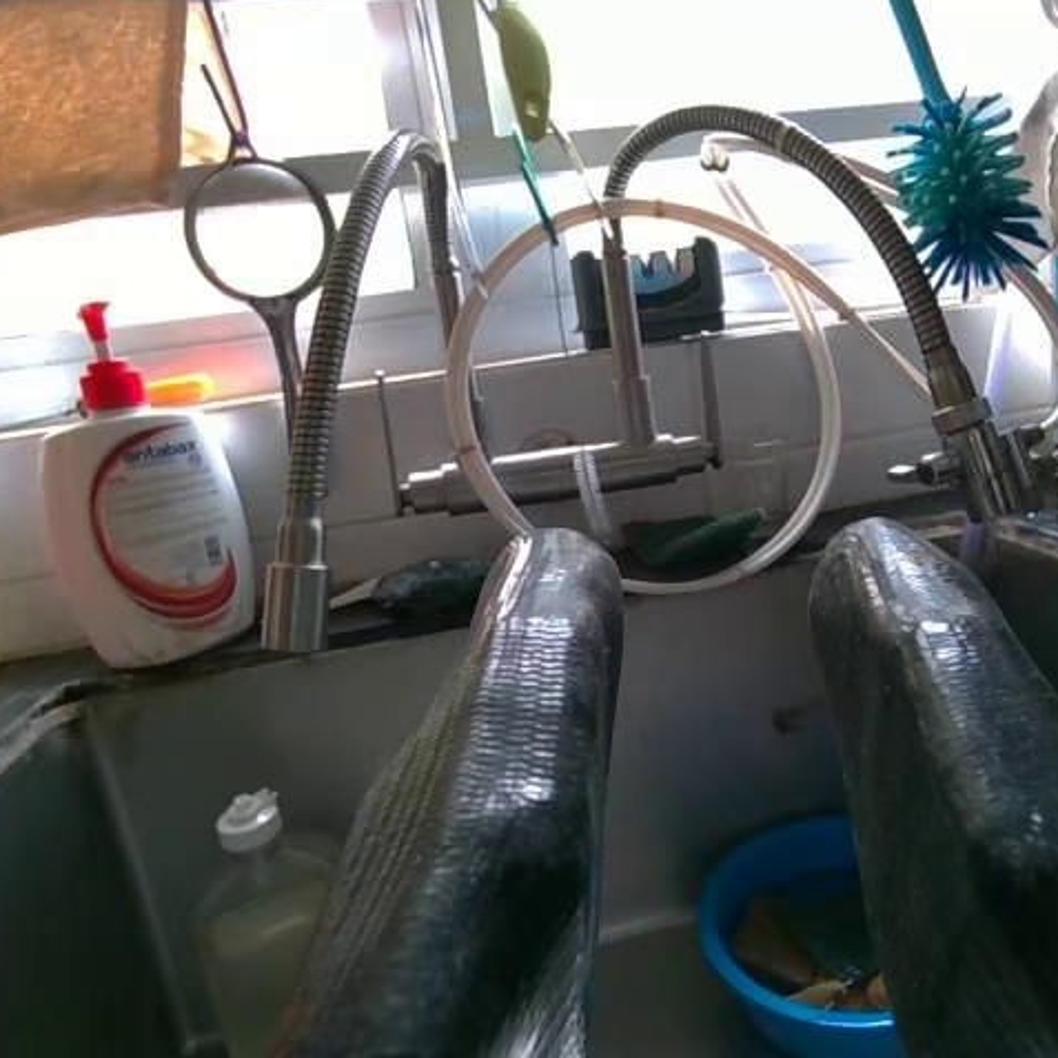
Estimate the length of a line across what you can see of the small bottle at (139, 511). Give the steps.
Actual size: about 16.2 cm
Edges: (90, 364), (187, 655)
Size in pixels = sqrt((187 - 90)^2 + (655 - 364)^2) = 307 px
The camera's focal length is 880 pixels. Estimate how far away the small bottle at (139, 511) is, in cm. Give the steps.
Distance = focal length * actual size / size in pixels = 880 * 16.2 / 307 = 46.4 cm
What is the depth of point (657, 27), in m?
0.626
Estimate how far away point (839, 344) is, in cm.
56.9
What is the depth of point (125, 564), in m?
0.455
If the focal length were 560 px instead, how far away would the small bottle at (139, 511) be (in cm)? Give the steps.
Distance = focal length * actual size / size in pixels = 560 * 16.2 / 307 = 29.6 cm
